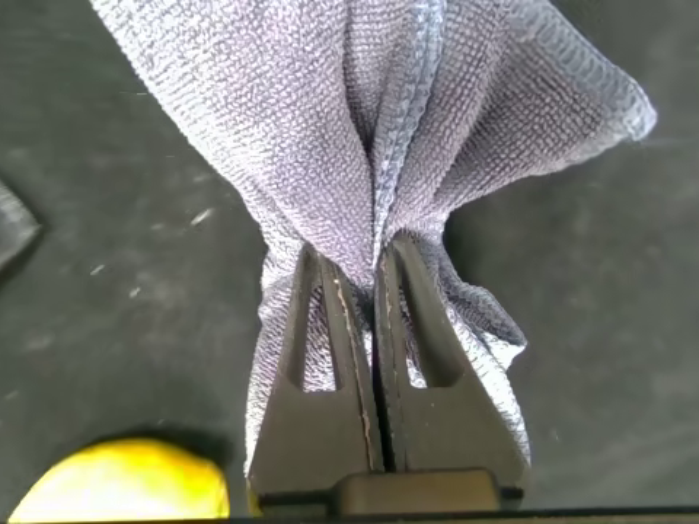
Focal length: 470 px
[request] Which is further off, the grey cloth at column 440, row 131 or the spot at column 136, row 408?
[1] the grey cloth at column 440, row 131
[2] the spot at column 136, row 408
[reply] 2
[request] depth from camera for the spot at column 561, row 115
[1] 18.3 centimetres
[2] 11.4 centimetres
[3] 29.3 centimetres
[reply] 2
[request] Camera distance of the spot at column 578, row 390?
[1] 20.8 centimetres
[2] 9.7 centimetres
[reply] 1
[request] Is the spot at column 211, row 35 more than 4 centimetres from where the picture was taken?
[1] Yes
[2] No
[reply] 1
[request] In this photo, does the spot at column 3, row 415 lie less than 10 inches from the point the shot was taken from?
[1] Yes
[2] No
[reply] 1
